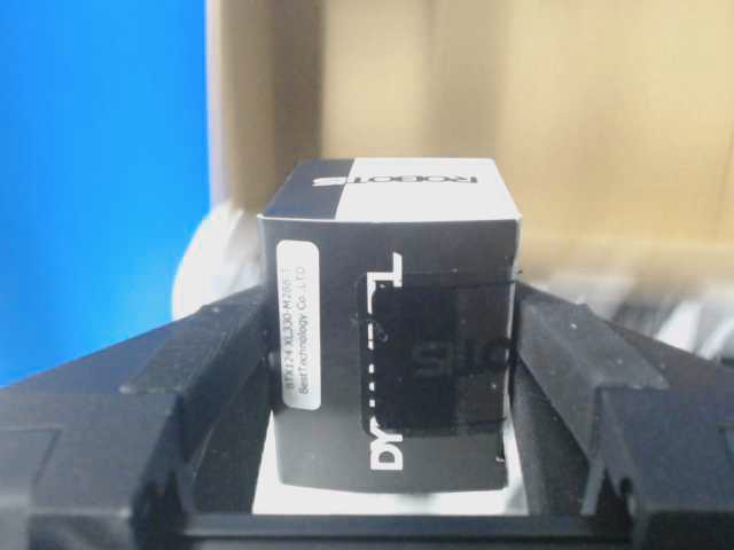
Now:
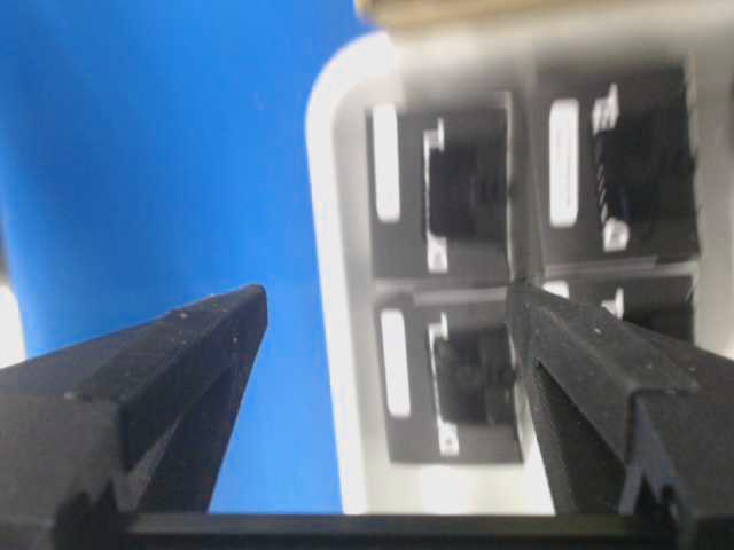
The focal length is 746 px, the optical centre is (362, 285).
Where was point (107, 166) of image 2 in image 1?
[21, 199]
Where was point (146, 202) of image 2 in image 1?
[57, 233]
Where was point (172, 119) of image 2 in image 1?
[81, 169]
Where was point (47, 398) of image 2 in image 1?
on the gripper
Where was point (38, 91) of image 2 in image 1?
out of view
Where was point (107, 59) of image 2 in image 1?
[19, 108]
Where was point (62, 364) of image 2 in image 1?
on the gripper
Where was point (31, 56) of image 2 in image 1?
out of view
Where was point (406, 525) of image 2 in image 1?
on the gripper
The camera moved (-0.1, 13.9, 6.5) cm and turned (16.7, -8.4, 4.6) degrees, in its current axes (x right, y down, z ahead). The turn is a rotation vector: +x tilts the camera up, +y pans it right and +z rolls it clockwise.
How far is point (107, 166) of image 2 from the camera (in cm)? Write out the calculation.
Match in image 1: (21, 199)
Lens distortion: small
With the camera's turn undone = (21, 199) rotated by (-16.7, 8.4, -4.6) degrees = (146, 440)
Disparity in y = 440 - 166 = 274 px
Pixels from centre = 440 - 285 = 155 px
Depth = (focal length * move down - pixels from centre * move ahead) / disparity = (746 * 13.9 - 155 * 6.5) / 274 = (10369.4 - 1007.5) / 274 = 9361.9 / 274 = 34.2 cm
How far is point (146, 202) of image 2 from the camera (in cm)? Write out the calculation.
Match in image 1: (57, 233)
Lens distortion: small
With the camera's turn undone = (57, 233) rotated by (-16.7, 8.4, -4.6) degrees = (178, 471)
Disparity in y = 471 - 202 = 269 px
Pixels from centre = 471 - 285 = 186 px
Depth = (focal length * move down - pixels from centre * move ahead) / disparity = (746 * 13.9 - 186 * 6.5) / 269 = (10369.4 - 1209) / 269 = 9160.4 / 269 = 34.1 cm
